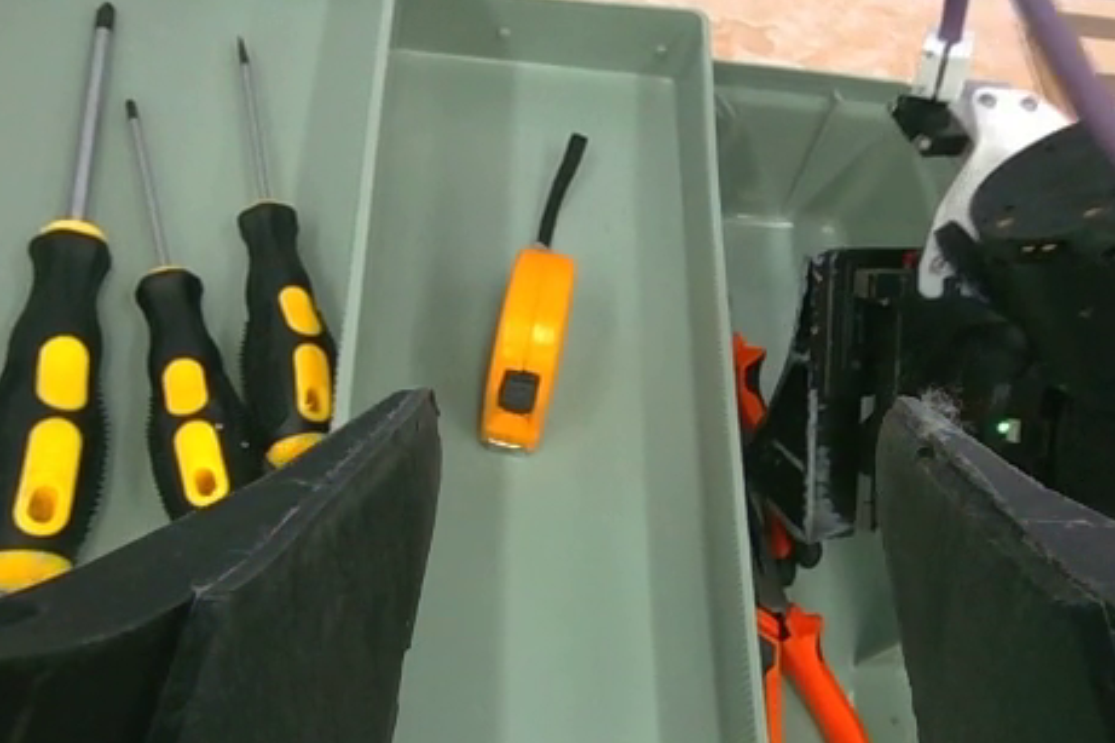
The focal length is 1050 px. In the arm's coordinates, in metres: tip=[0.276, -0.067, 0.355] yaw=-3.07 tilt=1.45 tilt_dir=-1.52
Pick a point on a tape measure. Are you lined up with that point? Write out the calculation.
Tape measure: pixel (523, 344)
Spot straight below the gripper: (514, 718)
Offset right in the picture ~ -0.010 m
Offset up in the picture ~ 0.102 m
Picture right, in the arm's axes = (cos(yaw), sin(yaw)) = (cos(-3.07), sin(-3.07)) = (-0.997, -0.072)
Picture up, in the arm's axes = (-sin(yaw), cos(yaw)) = (0.072, -0.997)
Move = offset right * picture right + offset up * picture up = -0.010 * (-0.997, -0.072) + 0.102 * (0.072, -0.997) = (0.017, -0.101) m
New position = tip + move = (0.276, -0.067) + (0.017, -0.101) = (0.293, -0.168) m
Distance to move = sqrt(0.017**2 + (-0.101)**2) = 0.102 m
Lined up (within 0.02 m)? 0.102 >= 0.02, so no
